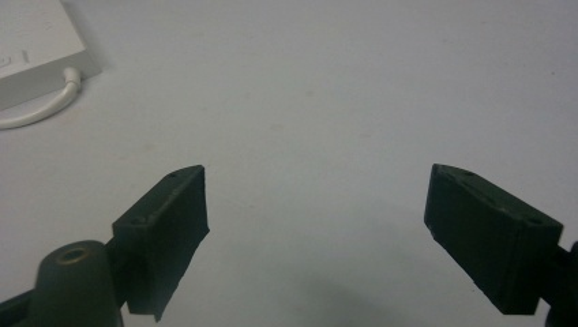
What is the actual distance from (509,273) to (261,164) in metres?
0.133

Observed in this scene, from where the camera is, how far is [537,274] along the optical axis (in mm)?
65

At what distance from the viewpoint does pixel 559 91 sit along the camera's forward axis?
19.8 centimetres

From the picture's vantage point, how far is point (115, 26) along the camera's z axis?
35.1 cm

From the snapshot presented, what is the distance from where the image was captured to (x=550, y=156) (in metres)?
0.163

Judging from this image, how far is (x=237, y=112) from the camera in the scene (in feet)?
0.702

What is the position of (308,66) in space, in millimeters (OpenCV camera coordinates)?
(17, -81, 247)

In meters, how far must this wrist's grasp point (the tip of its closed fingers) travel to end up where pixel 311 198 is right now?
0.049

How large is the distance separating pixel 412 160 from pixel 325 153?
50 mm

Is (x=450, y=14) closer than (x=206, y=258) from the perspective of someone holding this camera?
No

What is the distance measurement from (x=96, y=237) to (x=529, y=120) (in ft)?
0.856

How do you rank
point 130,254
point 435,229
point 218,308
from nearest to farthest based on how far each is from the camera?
1. point 130,254
2. point 435,229
3. point 218,308

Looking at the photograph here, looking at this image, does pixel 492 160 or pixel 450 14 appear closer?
pixel 492 160

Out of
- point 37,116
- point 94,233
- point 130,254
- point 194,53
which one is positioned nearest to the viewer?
point 130,254

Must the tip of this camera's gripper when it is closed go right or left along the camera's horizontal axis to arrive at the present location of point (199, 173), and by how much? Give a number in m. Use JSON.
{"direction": "left", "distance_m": 0.036}

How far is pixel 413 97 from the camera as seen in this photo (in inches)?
8.17

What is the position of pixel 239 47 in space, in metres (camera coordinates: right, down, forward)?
(-0.047, -0.111, 0.283)

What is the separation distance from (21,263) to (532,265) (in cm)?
20.9

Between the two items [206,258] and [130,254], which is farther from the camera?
[206,258]

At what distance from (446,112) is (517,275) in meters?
0.152

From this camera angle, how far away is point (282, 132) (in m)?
0.196

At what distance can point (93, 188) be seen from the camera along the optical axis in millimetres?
178

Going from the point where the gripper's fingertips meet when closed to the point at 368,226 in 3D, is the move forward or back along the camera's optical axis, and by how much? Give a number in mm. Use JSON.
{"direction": "forward", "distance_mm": 33}

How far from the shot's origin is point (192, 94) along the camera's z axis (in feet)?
0.773

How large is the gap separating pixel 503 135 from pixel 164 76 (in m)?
0.258

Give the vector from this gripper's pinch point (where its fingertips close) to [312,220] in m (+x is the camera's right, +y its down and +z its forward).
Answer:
(0.004, 0.022, 0.038)

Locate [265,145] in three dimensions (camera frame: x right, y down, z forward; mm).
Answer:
(-15, -12, 190)
